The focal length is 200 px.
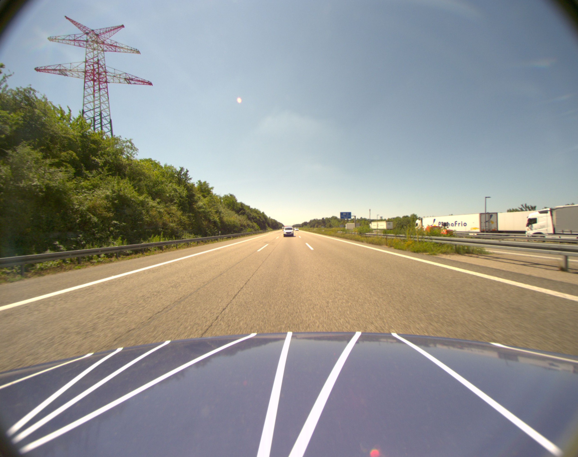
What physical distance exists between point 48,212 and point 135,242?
5.30 meters

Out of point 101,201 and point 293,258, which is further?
point 101,201

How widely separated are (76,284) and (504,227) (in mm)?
48973

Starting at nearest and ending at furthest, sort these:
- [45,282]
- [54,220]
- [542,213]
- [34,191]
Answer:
[45,282] < [34,191] < [54,220] < [542,213]

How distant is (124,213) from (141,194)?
18.2 feet

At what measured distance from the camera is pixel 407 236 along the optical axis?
13.2 meters

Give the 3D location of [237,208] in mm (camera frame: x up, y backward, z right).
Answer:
(6824, -62742, -16292)

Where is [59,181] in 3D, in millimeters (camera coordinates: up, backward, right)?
(2772, -11570, -13158)

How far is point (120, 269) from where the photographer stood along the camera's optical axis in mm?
9095

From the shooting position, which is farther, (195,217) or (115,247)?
(195,217)

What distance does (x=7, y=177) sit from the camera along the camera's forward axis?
9.17 m

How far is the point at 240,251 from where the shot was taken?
15287 millimetres

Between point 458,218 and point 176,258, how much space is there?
42.9 m

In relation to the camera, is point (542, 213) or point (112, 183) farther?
point (542, 213)

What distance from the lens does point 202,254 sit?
1409 cm

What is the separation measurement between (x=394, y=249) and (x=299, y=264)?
7.10 metres

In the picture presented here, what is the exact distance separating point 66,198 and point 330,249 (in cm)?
1735

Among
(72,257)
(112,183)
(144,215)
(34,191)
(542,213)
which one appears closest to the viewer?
(72,257)

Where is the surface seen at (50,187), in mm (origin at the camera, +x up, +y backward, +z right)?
(2277, -10762, -12726)

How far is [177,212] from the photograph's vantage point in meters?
23.8

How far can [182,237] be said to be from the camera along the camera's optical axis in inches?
873

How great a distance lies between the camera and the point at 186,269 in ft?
28.5

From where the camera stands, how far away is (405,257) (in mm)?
9859
